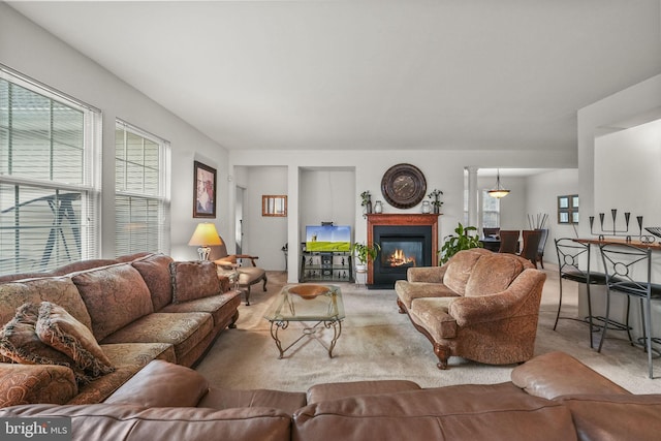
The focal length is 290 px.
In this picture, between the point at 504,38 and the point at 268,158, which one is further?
the point at 268,158

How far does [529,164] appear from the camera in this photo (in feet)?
18.4

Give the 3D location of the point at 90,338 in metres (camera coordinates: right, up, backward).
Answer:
(-1.27, -0.62, -1.55)

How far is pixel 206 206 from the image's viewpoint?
465cm

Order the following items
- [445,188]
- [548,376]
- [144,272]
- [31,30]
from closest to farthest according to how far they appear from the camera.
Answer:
[548,376]
[31,30]
[144,272]
[445,188]

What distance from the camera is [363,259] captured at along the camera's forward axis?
5488mm

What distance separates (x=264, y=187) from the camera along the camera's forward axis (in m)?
6.79

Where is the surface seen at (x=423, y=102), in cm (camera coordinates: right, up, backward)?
(107, 134, -334)

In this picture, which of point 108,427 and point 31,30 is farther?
point 31,30

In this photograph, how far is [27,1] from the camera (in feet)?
5.94

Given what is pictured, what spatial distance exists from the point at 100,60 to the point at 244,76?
116 cm

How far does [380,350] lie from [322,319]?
693 millimetres

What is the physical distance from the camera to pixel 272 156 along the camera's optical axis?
5.69 metres

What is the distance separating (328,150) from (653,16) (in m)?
4.29

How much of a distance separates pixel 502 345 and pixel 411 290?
1.09 m

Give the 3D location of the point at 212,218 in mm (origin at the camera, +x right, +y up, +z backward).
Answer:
(-1969, 34, -4875)

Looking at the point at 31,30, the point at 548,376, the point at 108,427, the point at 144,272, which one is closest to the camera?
the point at 108,427

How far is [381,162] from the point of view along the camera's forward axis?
18.5 feet

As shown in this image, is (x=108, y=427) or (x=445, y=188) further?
(x=445, y=188)

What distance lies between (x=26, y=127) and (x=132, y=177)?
3.68ft

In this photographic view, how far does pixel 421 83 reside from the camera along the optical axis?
284 cm

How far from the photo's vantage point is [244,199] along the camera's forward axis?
673 centimetres

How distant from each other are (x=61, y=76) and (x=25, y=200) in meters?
0.98
